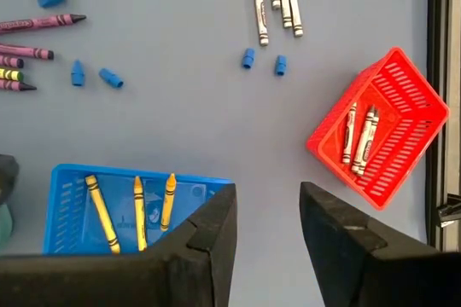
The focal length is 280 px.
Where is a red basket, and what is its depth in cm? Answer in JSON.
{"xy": [390, 86], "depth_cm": 34.3}
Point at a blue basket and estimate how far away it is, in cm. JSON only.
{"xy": [73, 233], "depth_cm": 26.1}
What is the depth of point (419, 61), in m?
0.38
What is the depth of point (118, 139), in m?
0.28
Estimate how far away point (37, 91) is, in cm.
26.0
